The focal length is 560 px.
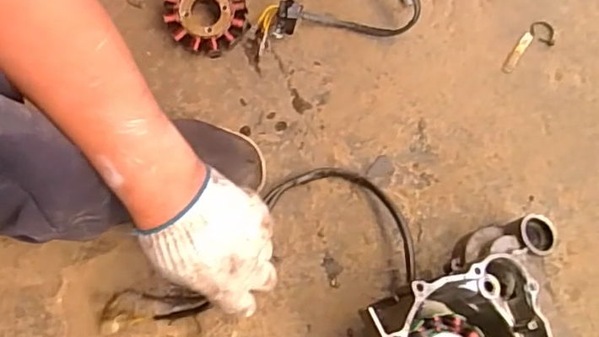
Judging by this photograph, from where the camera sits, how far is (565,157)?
1.876ft

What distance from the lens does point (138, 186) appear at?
390 mm

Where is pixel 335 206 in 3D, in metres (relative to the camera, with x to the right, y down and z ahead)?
(0.036, 0.039, 0.568)

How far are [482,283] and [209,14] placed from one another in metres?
0.391

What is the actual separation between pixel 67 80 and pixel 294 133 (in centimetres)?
28.6

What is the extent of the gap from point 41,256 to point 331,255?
290 mm

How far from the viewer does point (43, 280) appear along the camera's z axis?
1.827ft

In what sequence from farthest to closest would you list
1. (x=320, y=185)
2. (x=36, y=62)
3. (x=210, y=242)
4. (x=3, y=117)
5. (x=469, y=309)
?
1. (x=320, y=185)
2. (x=469, y=309)
3. (x=210, y=242)
4. (x=36, y=62)
5. (x=3, y=117)

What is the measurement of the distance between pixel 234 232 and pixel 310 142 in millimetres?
177

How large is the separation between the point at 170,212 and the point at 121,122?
3.19 inches

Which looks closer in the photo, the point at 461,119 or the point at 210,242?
the point at 210,242

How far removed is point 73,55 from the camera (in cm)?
32.7

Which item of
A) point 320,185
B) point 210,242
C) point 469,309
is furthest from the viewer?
point 320,185

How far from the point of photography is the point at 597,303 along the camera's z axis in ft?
1.784

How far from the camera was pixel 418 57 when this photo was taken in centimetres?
60.1

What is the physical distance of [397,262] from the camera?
0.557m

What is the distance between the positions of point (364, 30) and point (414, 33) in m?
0.054

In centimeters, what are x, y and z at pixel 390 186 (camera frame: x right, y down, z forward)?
(9.3, 1.9, 57.1)

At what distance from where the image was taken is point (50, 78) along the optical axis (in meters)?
0.324

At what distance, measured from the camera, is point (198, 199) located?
1.391ft

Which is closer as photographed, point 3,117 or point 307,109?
point 3,117

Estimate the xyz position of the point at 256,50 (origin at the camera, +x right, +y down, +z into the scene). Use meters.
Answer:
(-0.047, -0.128, 0.604)

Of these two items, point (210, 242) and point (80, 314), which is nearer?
point (210, 242)
